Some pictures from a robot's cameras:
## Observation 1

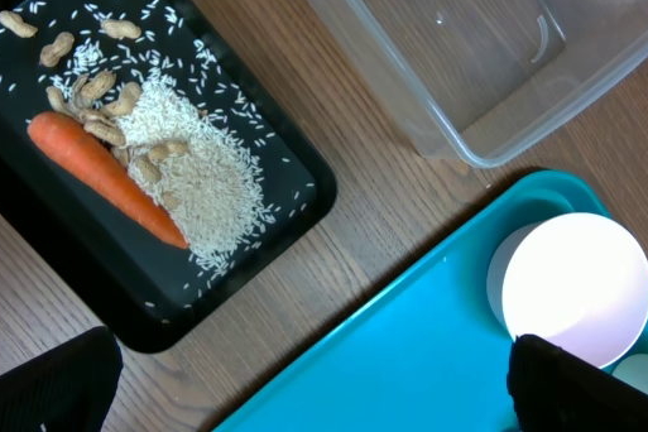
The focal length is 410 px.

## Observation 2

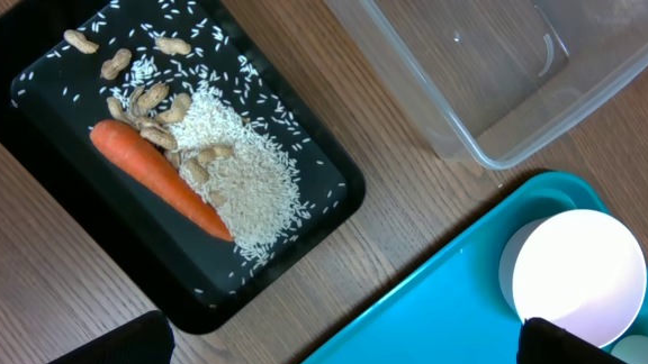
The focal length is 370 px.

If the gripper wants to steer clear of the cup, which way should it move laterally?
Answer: left
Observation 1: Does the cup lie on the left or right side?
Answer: right
